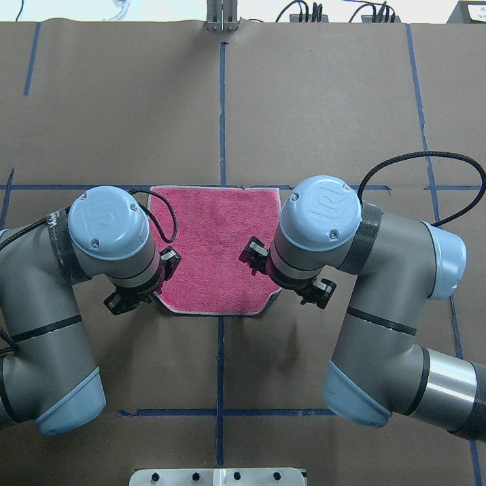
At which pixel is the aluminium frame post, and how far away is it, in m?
(221, 15), 0.991 m
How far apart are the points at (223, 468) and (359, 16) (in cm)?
103.6
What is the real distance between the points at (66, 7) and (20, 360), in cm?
101.9
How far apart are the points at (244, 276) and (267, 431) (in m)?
0.255
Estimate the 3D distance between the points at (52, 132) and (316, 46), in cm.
57.8
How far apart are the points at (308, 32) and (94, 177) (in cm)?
55.7
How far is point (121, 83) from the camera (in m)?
0.980
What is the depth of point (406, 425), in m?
0.751
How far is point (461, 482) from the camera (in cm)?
72.2
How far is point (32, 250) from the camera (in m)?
0.490
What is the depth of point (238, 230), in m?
0.862
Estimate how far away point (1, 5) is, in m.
1.198
